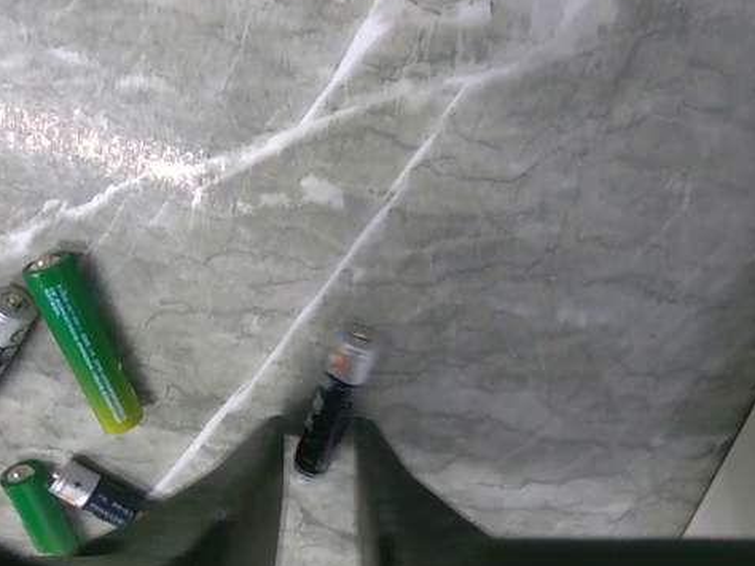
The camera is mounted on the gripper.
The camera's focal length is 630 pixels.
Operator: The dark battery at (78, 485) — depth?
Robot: 16.0 cm
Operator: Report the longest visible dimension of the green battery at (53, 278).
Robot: 4.3 cm
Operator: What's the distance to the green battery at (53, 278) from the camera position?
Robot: 12.7 cm
